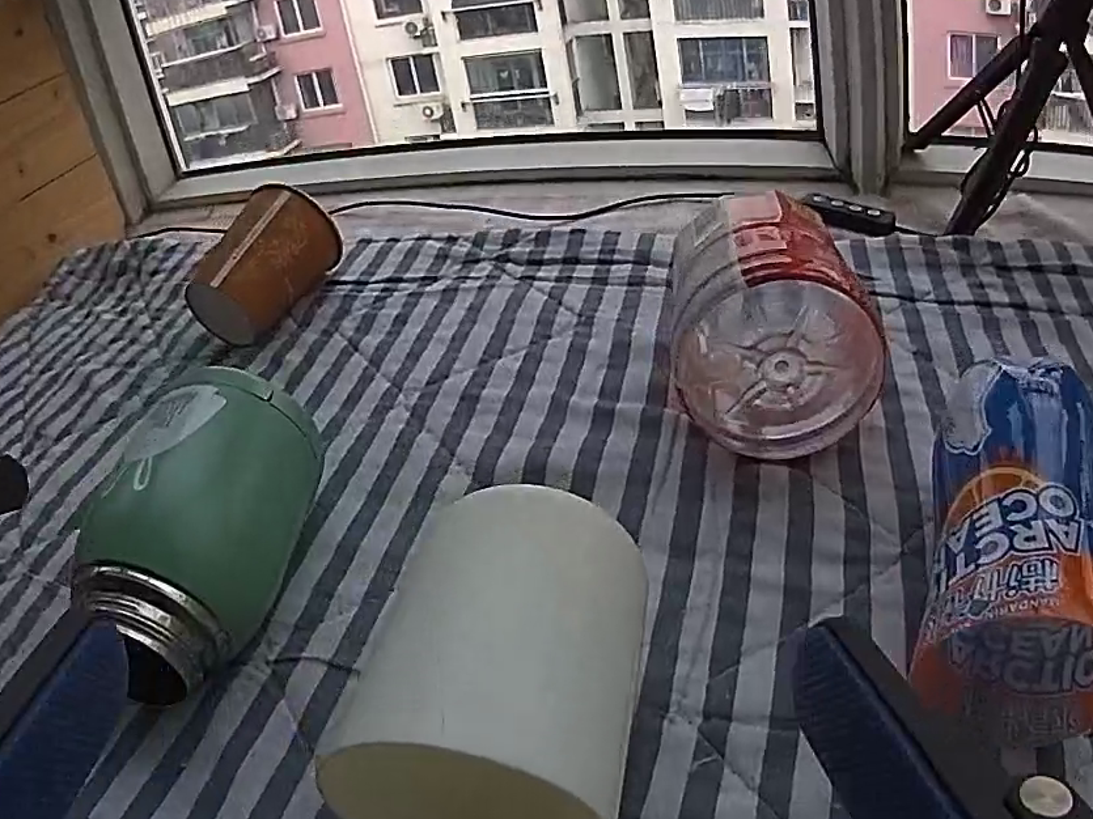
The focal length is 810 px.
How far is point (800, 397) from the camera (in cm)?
29.0
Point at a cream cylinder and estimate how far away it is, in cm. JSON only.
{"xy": [477, 738], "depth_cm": 15.6}
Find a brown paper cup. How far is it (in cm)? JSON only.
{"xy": [280, 242], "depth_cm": 46.9}
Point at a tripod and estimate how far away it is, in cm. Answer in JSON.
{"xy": [1043, 54], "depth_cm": 35.2}
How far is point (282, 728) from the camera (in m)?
0.249
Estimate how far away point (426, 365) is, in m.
0.413
